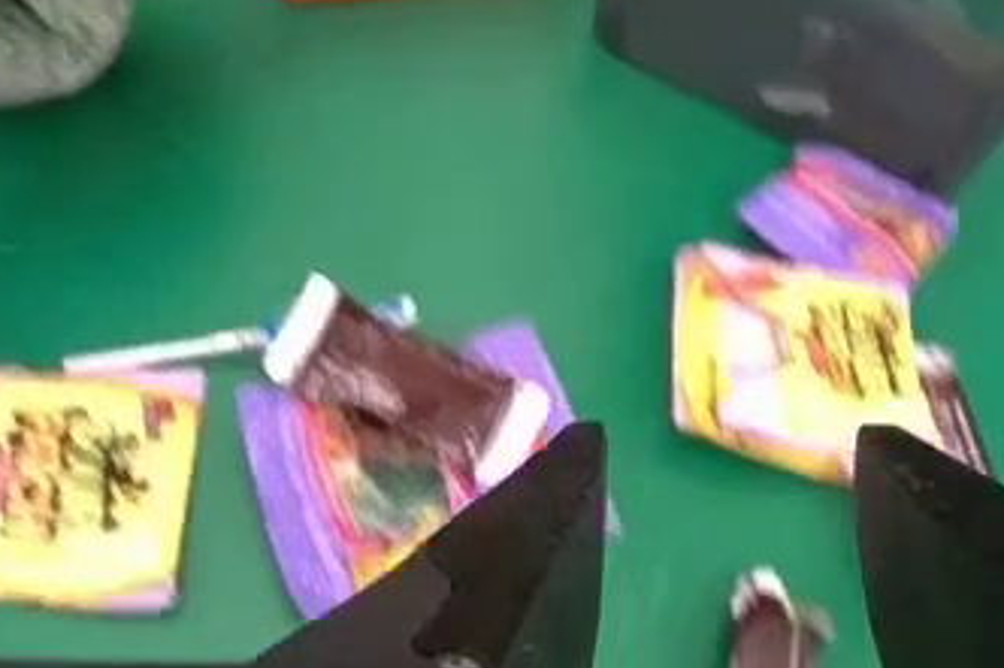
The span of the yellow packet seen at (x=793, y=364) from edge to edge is 9 cm.
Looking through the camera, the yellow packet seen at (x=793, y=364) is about 32 cm away.
